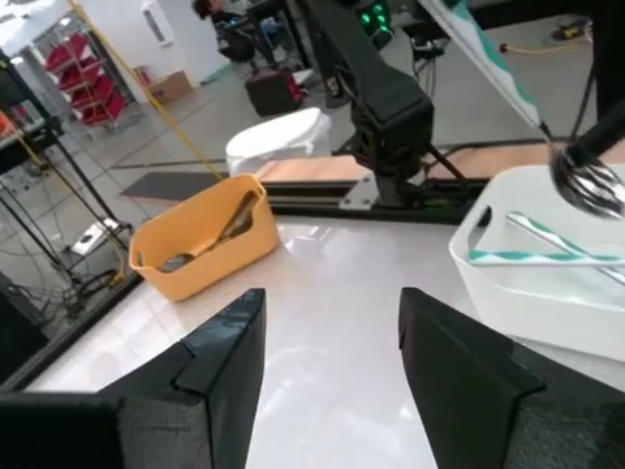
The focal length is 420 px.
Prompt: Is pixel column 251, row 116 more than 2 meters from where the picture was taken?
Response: Yes.

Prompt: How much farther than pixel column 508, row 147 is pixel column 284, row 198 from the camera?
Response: 0.12 meters.

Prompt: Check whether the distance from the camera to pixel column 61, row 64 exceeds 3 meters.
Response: Yes.

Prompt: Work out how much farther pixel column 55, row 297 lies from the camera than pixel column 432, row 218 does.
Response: 2.14 meters.

